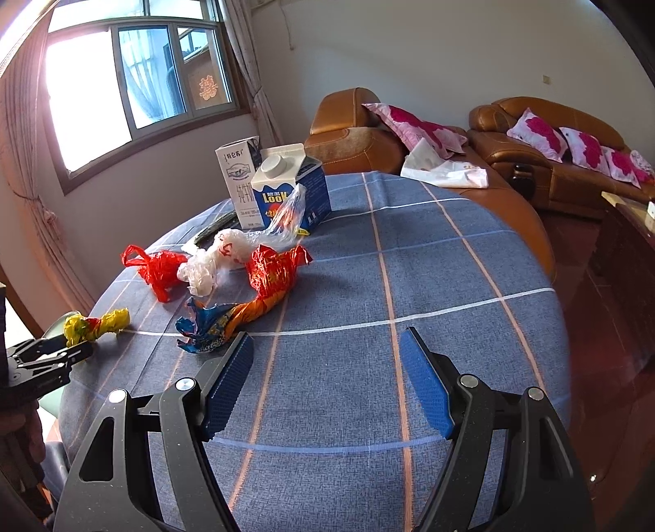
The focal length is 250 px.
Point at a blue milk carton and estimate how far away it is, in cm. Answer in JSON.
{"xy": [285, 167], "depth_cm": 28.3}
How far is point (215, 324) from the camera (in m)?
0.19
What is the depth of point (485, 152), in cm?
130.7
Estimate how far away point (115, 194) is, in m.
1.00
